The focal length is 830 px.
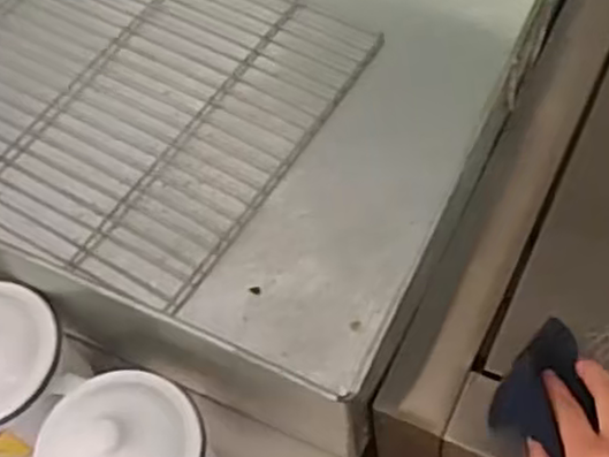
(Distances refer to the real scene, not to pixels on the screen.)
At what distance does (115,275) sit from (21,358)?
0.530 ft

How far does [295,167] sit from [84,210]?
192 mm

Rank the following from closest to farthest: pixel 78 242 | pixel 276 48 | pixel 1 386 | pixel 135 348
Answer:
pixel 1 386, pixel 135 348, pixel 78 242, pixel 276 48

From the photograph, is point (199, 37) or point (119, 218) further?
point (199, 37)

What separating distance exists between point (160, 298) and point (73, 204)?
0.136 m

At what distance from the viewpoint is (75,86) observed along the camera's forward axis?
2.770 feet

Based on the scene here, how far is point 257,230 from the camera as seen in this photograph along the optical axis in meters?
0.734

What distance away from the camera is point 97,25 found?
87.5 cm

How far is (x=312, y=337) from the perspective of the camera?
67.0cm

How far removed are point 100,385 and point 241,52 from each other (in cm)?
40.4

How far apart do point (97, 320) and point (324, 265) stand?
0.616 feet

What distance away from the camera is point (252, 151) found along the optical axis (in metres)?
0.770

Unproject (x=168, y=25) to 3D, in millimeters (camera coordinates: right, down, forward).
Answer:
(-138, -207, 864)

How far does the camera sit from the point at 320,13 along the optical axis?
867 mm

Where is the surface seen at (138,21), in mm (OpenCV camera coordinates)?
(-170, -214, 873)

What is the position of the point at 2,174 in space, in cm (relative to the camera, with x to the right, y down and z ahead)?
(-27.8, -5.0, 79.3)

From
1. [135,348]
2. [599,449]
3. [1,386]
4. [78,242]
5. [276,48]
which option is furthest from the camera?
[276,48]

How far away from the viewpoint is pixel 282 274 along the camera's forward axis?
0.708 m

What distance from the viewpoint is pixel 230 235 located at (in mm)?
736

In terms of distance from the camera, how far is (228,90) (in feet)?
2.661

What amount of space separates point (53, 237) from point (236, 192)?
0.163 metres

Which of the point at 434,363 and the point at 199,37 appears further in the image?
the point at 199,37

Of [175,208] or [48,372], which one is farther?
[175,208]
